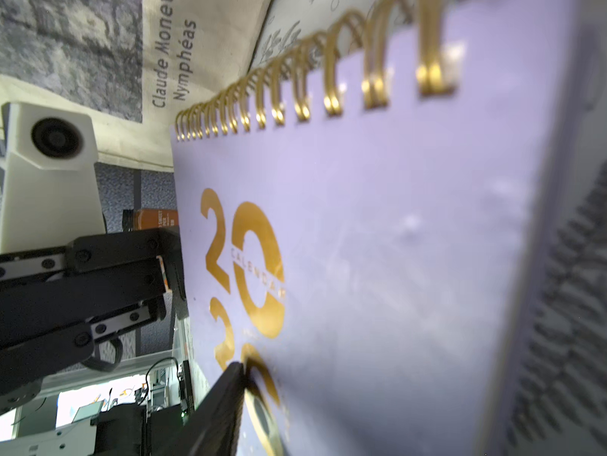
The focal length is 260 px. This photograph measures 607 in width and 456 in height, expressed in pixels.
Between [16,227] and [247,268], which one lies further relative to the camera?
[16,227]

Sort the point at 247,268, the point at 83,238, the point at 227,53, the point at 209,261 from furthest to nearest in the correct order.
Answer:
1. the point at 227,53
2. the point at 83,238
3. the point at 209,261
4. the point at 247,268

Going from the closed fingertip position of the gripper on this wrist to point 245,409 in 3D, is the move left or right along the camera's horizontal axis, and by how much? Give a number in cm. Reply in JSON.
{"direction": "left", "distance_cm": 2.3}

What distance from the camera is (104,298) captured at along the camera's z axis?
157 millimetres

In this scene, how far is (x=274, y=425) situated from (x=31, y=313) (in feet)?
0.448

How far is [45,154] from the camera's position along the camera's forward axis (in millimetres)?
141

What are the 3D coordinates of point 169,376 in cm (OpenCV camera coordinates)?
(-30.6, 31.6, 58.3)

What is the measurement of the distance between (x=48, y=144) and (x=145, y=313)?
10.9cm

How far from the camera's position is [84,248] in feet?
0.494

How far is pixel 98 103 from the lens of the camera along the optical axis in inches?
10.33

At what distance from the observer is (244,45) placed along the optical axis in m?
0.221

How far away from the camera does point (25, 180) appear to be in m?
0.139

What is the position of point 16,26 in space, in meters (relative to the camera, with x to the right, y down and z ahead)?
(-0.219, -0.143, 0.197)

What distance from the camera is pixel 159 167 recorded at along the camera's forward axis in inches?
14.34

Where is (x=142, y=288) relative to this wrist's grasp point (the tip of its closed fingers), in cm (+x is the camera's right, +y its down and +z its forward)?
(-11.2, -1.2, 8.1)

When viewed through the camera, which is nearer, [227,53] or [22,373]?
[22,373]

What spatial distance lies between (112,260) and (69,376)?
29.49 inches

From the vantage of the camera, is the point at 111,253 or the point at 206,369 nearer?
the point at 206,369

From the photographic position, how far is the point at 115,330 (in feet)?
0.525

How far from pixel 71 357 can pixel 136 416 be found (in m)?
0.404

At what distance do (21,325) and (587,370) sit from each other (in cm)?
21.0

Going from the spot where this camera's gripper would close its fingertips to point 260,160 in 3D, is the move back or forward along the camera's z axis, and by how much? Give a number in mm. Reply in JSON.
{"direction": "back", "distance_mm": 33}

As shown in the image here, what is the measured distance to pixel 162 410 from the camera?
45.5 cm

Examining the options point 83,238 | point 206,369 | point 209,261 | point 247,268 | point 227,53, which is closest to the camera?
point 247,268

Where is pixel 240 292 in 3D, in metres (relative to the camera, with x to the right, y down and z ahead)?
(-0.022, 0.021, 0.087)

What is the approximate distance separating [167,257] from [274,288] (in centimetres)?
14.5

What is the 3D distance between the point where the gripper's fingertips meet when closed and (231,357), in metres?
0.030
